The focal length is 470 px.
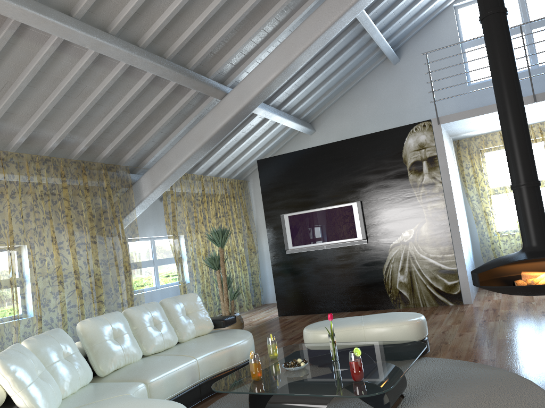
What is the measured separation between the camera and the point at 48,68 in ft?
15.3

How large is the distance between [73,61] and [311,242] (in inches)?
167

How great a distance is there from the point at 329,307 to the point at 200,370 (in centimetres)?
388

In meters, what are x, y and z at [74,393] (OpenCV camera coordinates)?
(-1.28, 1.23, 3.05)

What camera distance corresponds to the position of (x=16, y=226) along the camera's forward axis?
9.60 m

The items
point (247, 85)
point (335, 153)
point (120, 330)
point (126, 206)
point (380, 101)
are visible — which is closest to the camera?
point (120, 330)

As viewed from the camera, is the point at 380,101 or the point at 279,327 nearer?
the point at 279,327

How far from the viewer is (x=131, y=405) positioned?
261 centimetres

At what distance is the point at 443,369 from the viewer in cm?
365

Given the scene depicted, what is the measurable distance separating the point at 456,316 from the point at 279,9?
14.1ft

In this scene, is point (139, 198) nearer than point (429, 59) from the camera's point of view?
Yes

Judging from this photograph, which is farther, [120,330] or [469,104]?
[469,104]

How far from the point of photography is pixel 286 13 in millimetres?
5973

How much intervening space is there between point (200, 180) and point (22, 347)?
39.8 feet

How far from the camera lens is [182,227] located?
44.5 feet

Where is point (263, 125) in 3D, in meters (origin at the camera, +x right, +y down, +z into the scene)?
(-0.15, -1.37, 8.22)

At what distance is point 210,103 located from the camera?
668 centimetres

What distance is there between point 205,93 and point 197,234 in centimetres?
1309

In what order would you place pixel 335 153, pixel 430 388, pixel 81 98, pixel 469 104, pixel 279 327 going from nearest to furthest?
pixel 430 388 < pixel 81 98 < pixel 279 327 < pixel 335 153 < pixel 469 104

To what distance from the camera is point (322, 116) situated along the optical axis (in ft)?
30.1

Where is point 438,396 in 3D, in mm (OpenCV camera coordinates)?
(1094, 1266, 3105)

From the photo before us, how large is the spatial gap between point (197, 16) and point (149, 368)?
3.69 metres

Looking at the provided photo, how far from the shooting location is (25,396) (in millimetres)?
2426
